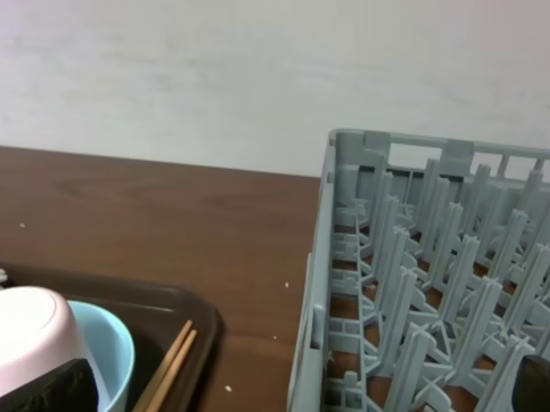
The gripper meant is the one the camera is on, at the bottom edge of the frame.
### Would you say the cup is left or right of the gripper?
left

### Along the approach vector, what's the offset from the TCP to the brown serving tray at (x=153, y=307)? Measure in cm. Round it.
23

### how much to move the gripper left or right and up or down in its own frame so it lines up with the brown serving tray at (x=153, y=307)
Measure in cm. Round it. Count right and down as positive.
(-12, 13)

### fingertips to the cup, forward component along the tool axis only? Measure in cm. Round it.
9

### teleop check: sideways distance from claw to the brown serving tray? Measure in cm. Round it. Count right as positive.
-12

